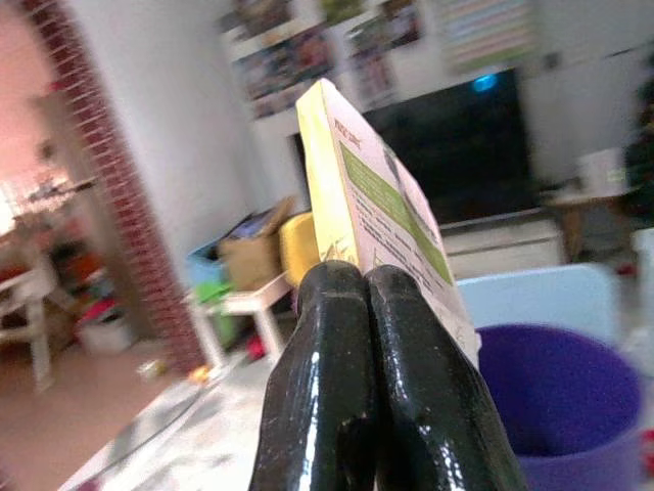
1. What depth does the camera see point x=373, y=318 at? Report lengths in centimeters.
About 7.6 centimeters.
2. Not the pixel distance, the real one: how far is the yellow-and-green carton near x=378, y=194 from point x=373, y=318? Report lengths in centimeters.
About 7.0 centimeters.
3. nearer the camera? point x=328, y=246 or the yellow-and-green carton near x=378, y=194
Looks like point x=328, y=246.
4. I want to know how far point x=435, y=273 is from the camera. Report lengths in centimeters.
The depth is 15.9 centimeters.
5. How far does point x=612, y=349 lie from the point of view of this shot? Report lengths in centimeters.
53.1 centimeters, roughly.
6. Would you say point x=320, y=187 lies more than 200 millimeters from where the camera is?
No
